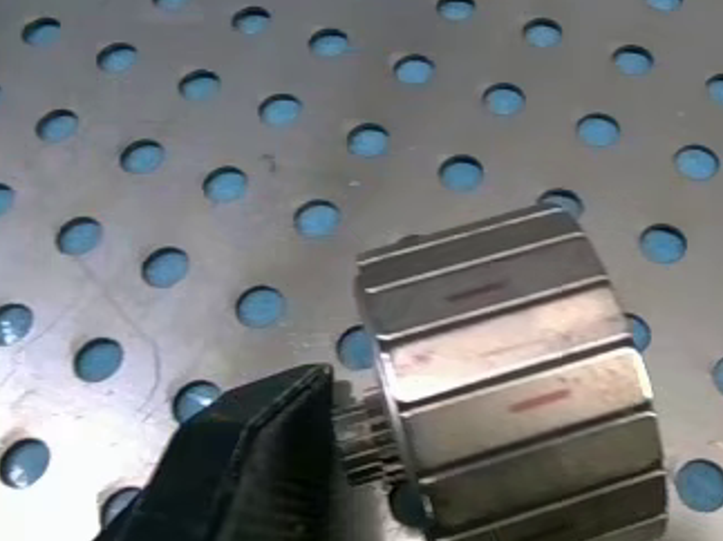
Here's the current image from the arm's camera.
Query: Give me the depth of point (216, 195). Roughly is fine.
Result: Estimated at 5 inches.
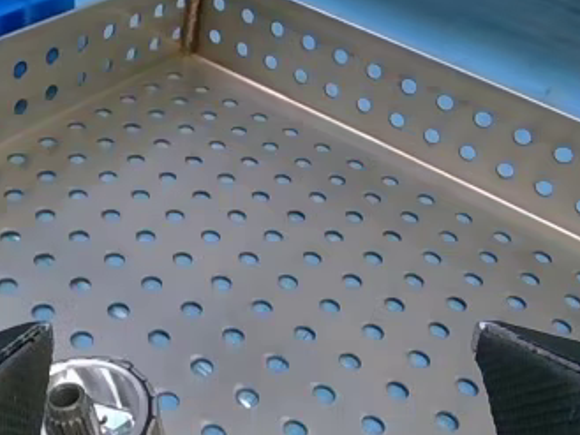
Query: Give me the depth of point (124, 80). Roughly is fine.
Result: Estimated at 11 inches.
